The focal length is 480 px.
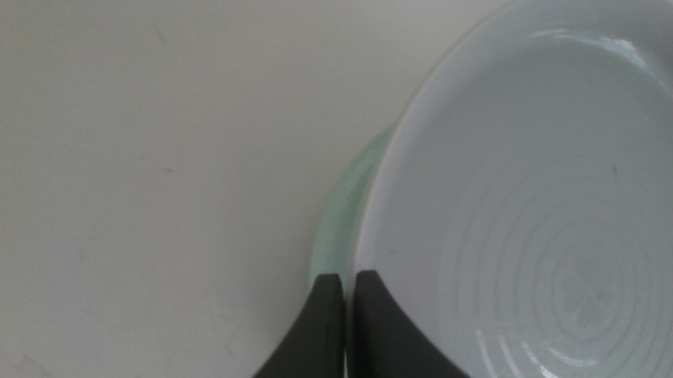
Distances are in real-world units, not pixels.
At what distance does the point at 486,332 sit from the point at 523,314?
0.013 meters

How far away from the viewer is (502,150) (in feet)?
0.451

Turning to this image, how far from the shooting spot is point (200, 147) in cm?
23.2

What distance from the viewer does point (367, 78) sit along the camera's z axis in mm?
259

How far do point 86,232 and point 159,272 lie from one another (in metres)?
0.036

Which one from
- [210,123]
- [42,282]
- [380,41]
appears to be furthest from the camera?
[380,41]

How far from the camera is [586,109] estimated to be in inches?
5.63

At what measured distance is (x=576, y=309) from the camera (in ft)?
0.468

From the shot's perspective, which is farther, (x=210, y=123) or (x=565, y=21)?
(x=210, y=123)

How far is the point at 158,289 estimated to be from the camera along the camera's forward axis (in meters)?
0.218

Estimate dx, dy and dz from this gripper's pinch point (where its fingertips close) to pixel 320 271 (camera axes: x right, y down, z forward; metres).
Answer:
(-0.012, 0.009, 0.113)

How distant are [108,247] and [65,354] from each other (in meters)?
0.047

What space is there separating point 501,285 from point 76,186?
0.184 metres

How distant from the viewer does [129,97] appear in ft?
0.743

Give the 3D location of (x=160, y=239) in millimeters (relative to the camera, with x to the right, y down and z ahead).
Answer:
(-81, 24, 221)

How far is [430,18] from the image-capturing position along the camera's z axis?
274mm

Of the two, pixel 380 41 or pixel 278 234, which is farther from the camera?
pixel 380 41

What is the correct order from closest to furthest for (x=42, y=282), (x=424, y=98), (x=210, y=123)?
(x=424, y=98), (x=42, y=282), (x=210, y=123)

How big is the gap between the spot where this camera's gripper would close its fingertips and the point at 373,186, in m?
0.035

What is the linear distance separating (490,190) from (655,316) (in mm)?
69

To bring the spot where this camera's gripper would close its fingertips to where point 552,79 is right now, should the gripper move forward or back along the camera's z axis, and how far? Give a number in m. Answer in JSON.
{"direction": "forward", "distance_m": 0.021}

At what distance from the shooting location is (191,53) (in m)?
0.238

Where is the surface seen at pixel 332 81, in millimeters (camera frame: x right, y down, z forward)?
(-2, -58, 254)

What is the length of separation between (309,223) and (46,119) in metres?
0.129

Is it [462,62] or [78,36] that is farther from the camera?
[78,36]

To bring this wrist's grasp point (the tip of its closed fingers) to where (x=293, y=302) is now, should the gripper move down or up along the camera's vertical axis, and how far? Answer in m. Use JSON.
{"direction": "down", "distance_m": 0.024}

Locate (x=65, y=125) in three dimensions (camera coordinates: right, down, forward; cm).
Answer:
(-12.3, -2.9, 21.8)
